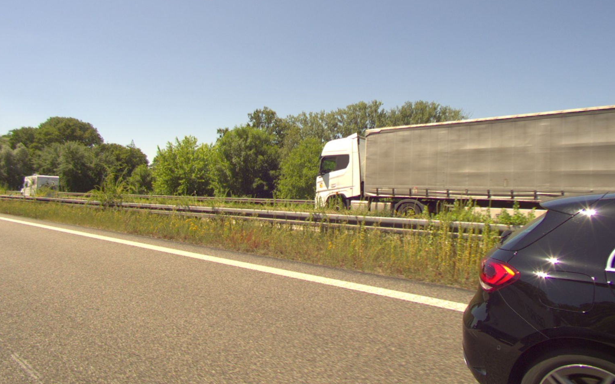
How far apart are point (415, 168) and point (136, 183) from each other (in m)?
62.0

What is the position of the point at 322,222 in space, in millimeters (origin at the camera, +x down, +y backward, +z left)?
(661, -9235, -324)

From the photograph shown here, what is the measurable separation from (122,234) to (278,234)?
5307 mm

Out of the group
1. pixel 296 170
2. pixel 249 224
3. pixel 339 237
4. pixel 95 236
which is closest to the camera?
pixel 339 237

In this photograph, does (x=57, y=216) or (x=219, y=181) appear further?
(x=219, y=181)

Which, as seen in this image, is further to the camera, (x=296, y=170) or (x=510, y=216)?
(x=296, y=170)

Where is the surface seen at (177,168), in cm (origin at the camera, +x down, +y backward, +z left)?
(-315, -5457, 1775)

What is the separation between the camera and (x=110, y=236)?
11285mm

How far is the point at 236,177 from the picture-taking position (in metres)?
47.9

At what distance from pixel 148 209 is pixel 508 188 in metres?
12.5

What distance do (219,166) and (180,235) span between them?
36.3 metres

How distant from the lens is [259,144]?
5165cm

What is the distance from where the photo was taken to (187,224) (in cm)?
1137

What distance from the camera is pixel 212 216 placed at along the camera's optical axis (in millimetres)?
11609

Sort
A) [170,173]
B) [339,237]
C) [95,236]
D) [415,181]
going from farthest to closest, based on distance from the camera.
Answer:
[170,173]
[415,181]
[95,236]
[339,237]

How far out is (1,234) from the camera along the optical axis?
40.1ft

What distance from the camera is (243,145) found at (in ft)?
157

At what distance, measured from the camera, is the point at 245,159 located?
1857 inches

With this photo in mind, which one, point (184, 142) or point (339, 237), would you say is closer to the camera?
point (339, 237)

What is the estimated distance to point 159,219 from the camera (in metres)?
12.6

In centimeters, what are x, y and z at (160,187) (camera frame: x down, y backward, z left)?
(-65, -5666, 2081)

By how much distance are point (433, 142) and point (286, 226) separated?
8662 mm

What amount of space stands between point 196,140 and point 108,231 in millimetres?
45679
